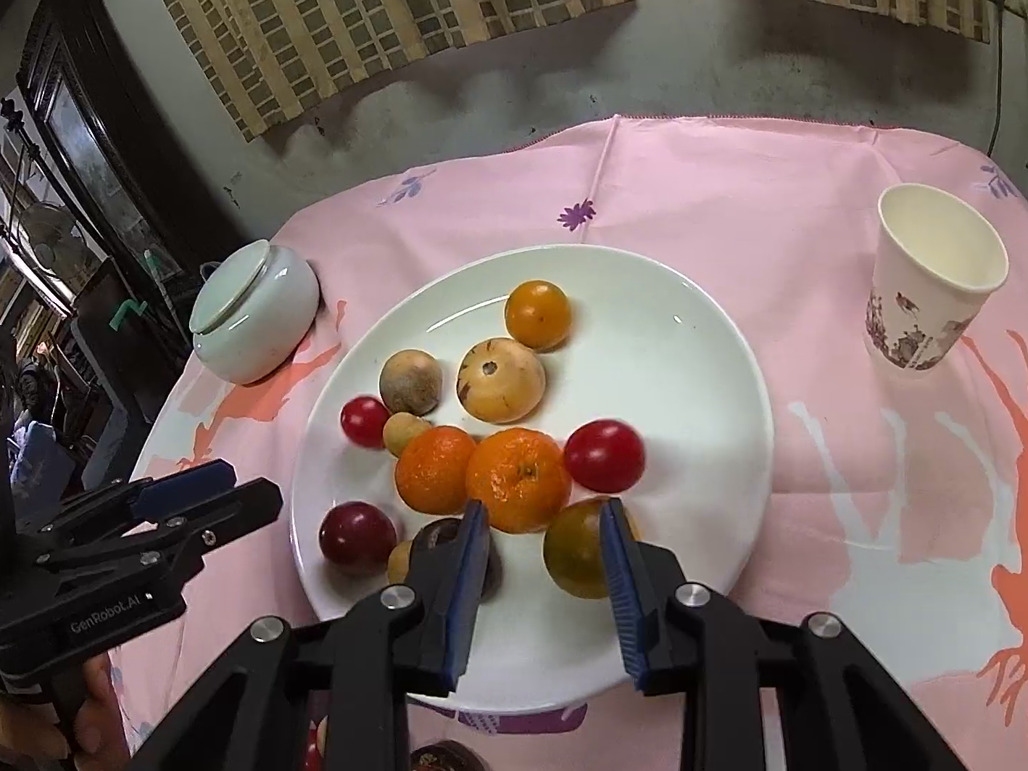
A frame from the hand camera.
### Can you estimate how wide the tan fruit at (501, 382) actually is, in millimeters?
about 45 millimeters

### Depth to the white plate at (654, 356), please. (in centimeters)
about 23.3 centimeters

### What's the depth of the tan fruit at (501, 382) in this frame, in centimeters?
about 22.0 centimeters

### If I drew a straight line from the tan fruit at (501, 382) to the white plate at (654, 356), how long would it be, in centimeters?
about 8.2 centimeters

